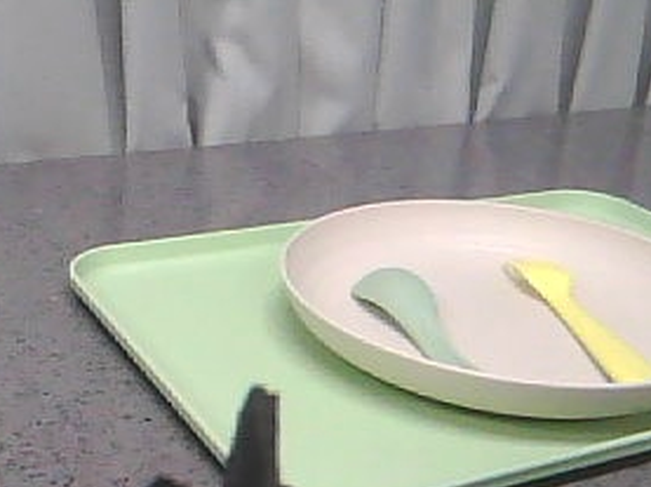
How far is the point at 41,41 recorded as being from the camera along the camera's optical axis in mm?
770

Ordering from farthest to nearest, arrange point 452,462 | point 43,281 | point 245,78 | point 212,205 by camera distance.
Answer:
point 245,78 > point 212,205 > point 43,281 > point 452,462

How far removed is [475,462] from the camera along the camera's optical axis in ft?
1.524

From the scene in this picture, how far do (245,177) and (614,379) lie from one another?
1.141 feet

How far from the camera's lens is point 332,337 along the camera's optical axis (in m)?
0.510

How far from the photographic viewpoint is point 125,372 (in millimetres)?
514

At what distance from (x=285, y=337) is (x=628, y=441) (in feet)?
0.551

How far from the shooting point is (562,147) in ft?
3.053

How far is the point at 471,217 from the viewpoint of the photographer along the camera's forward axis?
673mm

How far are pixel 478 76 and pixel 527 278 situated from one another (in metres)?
0.409

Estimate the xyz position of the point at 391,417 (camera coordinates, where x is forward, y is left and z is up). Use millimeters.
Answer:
(493, -28, -74)

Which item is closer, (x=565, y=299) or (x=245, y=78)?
(x=565, y=299)

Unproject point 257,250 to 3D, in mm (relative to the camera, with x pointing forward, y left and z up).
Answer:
(659, 39, -4)

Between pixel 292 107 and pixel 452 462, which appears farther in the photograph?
pixel 292 107

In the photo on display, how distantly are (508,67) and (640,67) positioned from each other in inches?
6.48

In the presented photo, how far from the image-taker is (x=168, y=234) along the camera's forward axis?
0.683 m

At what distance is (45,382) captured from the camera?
0.502m

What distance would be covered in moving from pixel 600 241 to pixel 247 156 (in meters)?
0.293

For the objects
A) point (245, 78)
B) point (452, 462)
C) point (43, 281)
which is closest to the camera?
point (452, 462)

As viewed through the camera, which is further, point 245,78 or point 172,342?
point 245,78

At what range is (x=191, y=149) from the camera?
853 mm

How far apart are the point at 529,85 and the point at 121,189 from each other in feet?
1.356

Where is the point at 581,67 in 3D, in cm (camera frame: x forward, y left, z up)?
(103.6, -22.1, 15.2)
